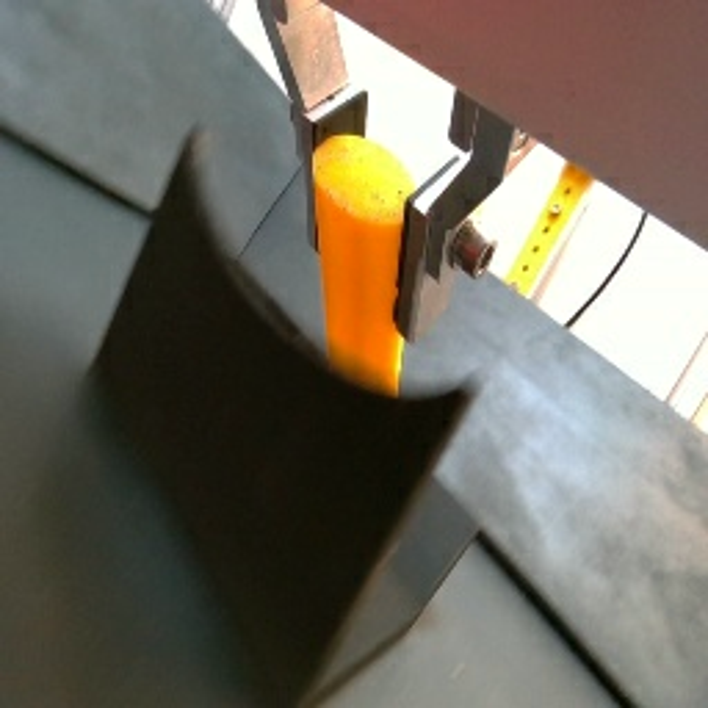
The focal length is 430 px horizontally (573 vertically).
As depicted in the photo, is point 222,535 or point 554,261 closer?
point 222,535

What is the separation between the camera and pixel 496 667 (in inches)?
7.34

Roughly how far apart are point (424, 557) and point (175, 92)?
38.3 centimetres

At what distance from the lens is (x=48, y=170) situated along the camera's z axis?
0.30 m

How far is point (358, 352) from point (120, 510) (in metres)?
0.08

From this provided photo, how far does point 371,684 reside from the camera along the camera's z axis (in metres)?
0.13

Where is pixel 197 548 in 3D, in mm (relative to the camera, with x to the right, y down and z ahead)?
(-41, 40, 121)

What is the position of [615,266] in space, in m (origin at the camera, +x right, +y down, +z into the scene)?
(0.297, -0.075, 0.473)

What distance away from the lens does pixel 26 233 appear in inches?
8.04

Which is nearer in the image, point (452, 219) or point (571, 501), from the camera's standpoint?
point (452, 219)

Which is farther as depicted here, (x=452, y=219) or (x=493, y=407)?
(x=493, y=407)

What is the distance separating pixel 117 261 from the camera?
0.26 metres

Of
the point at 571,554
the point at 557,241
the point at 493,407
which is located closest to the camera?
the point at 571,554

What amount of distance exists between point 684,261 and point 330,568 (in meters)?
0.52

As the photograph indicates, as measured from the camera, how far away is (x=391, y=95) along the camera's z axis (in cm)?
66.0

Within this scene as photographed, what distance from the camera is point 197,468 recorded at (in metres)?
0.12

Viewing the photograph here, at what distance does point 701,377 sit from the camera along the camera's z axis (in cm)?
39.9

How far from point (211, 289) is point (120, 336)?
47 millimetres

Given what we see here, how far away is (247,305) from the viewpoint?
0.12m

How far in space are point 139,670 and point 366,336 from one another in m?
0.09

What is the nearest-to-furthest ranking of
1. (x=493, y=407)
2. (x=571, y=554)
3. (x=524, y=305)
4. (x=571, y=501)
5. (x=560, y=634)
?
(x=560, y=634) < (x=571, y=554) < (x=571, y=501) < (x=493, y=407) < (x=524, y=305)

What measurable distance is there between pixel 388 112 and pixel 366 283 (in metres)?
0.60

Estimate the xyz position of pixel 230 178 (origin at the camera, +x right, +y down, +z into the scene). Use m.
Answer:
(-0.120, -0.140, 0.451)
